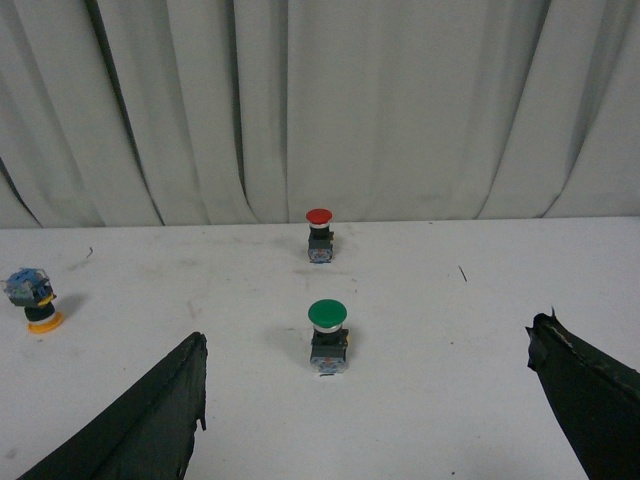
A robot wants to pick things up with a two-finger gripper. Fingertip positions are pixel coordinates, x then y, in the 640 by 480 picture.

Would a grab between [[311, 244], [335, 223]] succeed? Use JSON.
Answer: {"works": true}

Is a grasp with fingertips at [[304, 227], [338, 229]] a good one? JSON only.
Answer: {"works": true}

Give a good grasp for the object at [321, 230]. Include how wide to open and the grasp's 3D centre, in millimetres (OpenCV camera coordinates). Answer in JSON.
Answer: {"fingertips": [[300, 232], [338, 232]], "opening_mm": 57, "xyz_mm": [-1, -18, 595]}

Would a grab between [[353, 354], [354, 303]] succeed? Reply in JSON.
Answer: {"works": false, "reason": "slips"}

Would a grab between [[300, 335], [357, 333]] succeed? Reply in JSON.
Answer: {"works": true}

